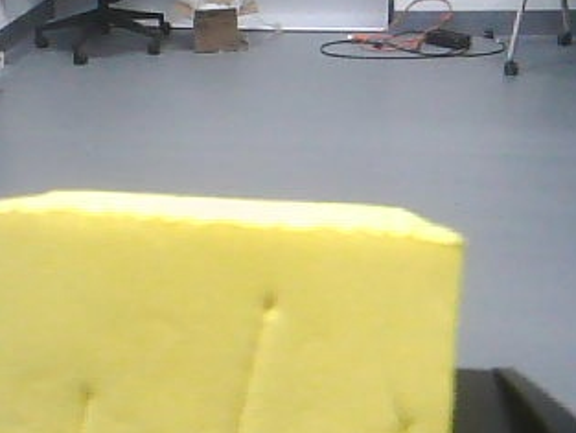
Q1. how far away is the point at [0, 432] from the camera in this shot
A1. about 0.10 m

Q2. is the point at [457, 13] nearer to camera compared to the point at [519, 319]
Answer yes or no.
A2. no

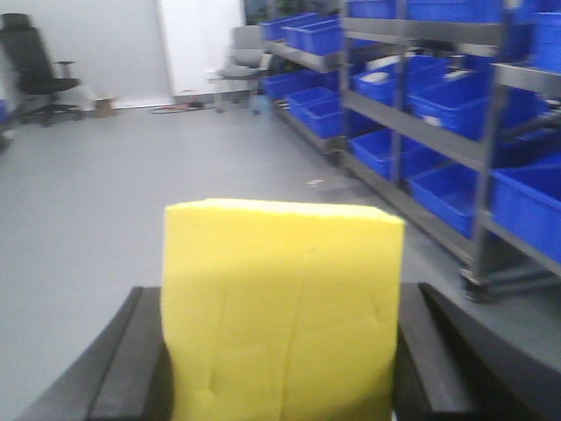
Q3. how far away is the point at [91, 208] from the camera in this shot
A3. about 2.70 m

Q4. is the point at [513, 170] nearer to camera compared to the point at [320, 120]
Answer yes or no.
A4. yes

